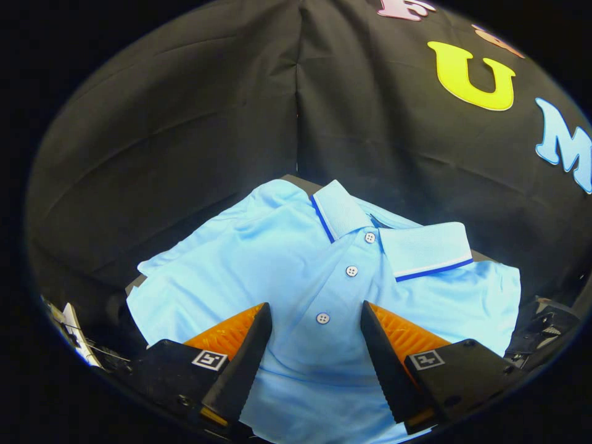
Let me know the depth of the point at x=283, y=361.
10.0 centimeters
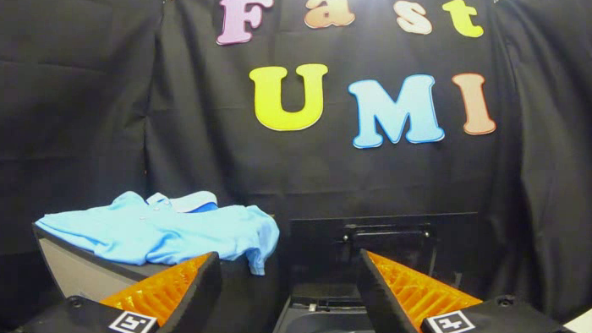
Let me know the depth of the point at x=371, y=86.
102.0 centimeters
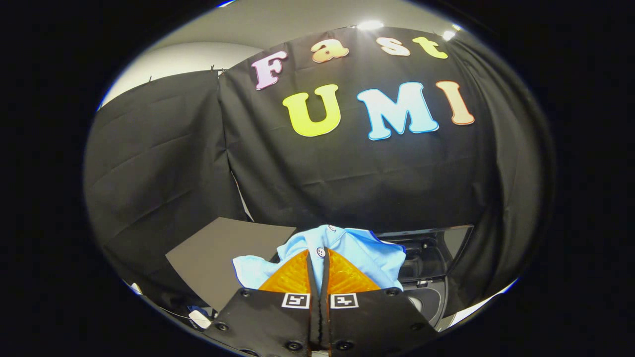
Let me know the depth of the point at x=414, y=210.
77.5 centimeters
